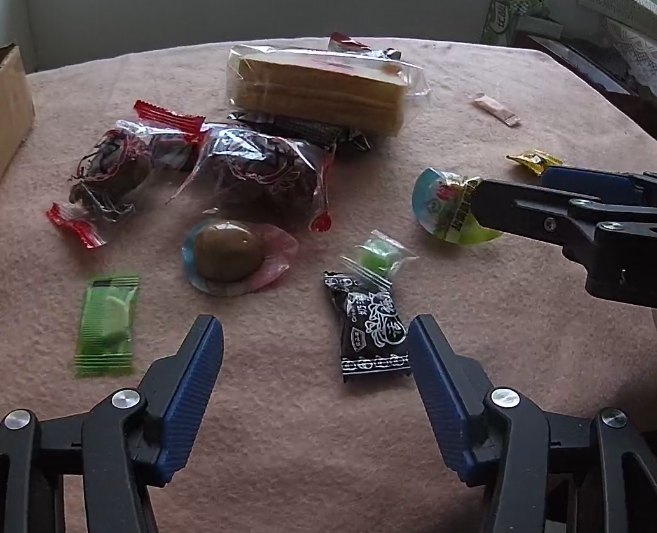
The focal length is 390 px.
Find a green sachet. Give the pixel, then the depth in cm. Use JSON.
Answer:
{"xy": [106, 319], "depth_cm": 13.5}

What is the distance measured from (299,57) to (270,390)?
17.7cm

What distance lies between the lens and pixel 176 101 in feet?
0.835

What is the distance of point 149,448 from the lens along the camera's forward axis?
0.224 feet

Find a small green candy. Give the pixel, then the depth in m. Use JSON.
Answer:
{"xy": [377, 255], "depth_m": 0.170}

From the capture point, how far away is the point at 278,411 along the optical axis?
0.128 metres

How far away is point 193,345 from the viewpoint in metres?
0.098

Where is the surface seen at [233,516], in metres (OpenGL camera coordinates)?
(-0.029, -0.079, -0.102)

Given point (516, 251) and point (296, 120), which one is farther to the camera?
point (296, 120)

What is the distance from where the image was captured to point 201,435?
118mm

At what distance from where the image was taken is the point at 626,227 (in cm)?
8.4

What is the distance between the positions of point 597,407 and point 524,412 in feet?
0.336

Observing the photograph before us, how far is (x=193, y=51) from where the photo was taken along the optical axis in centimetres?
31.7

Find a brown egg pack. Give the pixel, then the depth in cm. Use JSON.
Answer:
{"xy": [228, 248], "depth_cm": 15.3}

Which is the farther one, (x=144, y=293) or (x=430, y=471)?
(x=144, y=293)

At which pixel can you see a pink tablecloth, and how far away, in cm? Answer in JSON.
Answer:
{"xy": [299, 460], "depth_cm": 11.7}

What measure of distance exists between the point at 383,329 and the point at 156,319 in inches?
3.47

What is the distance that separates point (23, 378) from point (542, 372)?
21.0 cm

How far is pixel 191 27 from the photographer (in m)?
0.659

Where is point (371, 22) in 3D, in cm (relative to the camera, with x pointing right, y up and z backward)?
(10.4, 56.3, -77.8)

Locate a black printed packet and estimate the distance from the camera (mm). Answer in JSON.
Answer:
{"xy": [370, 329], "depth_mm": 145}
